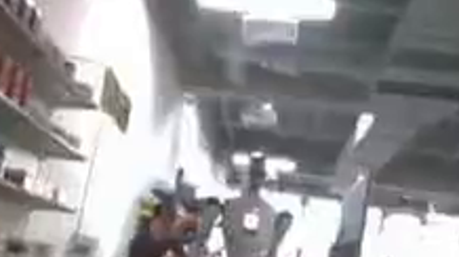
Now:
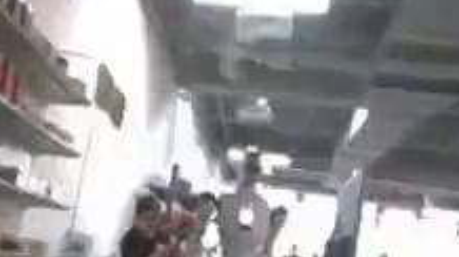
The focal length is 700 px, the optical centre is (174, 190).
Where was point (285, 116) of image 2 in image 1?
[290, 121]
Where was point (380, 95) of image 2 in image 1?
[385, 101]
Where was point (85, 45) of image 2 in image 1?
[92, 49]
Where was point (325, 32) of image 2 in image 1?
[331, 38]
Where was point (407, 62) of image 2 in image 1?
[412, 68]
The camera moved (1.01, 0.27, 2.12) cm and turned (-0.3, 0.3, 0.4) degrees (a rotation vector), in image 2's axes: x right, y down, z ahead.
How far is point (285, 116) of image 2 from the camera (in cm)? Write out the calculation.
Match in image 1: (290, 121)
Lens distortion: small
Without the rotation = (290, 121) rotated by (0.3, -0.3, -0.4) degrees = (286, 117)
Shift in x = 286 - 285 = 1 px, too small to triangulate
Depth ~ 881.0 cm
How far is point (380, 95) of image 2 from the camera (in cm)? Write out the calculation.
Match in image 1: (385, 101)
Lens distortion: small
Without the rotation = (385, 101) rotated by (0.3, -0.3, -0.4) degrees = (381, 96)
Shift in x = 381 - 380 = 1 px, too small to triangulate
Depth ~ 801.7 cm
